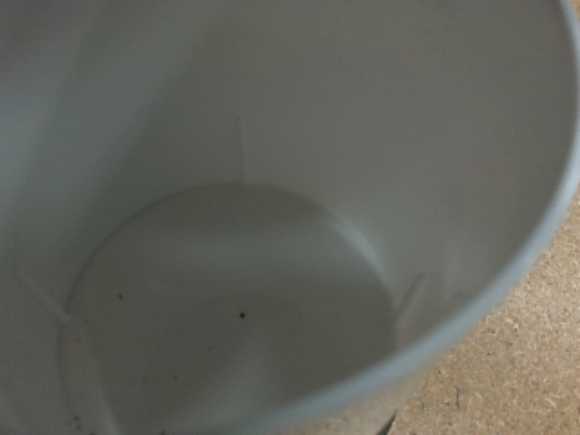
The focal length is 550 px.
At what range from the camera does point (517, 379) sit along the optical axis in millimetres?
200

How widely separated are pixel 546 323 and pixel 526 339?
1.2cm

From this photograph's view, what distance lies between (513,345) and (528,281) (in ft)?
0.10

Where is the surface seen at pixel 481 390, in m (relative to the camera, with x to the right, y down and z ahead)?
(0.064, 0.061, 0.197)

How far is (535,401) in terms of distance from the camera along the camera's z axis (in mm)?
196

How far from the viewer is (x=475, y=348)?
0.21 meters

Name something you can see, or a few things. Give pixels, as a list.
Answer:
- cup [236, 182]

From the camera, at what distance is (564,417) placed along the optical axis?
0.19m

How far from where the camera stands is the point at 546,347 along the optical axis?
0.21m

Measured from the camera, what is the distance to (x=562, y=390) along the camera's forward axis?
0.20m

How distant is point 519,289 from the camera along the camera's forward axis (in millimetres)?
221

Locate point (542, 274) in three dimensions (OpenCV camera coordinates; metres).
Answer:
(0.098, 0.023, 0.226)

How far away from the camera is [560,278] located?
225 mm
